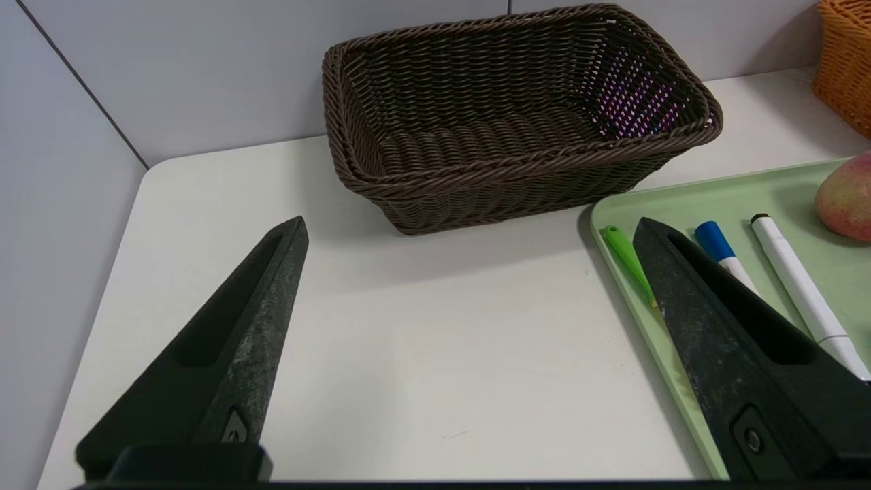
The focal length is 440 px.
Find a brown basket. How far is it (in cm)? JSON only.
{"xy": [506, 116], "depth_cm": 47.7}
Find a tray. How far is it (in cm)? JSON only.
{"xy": [776, 192], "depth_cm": 39.8}
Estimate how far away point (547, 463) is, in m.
0.282
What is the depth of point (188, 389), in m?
0.068
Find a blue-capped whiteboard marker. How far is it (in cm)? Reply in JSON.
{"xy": [709, 235], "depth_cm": 36.1}
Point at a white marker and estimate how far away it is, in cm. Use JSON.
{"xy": [820, 320], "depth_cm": 30.9}
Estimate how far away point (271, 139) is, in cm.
48.8
